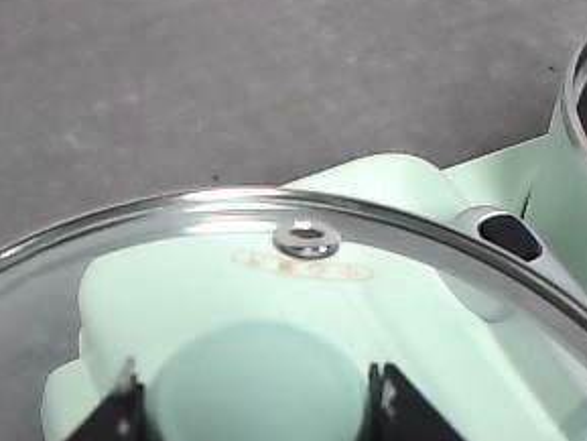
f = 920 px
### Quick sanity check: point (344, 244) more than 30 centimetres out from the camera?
No

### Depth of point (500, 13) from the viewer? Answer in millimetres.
About 608 millimetres.

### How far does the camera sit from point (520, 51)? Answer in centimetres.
Point (520, 51) sits about 58.4 centimetres away.

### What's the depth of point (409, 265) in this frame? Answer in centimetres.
About 18.6 centimetres.

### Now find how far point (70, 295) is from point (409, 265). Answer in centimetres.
Close to 6.7 centimetres.

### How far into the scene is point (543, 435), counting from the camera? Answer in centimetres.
16.5 centimetres from the camera.

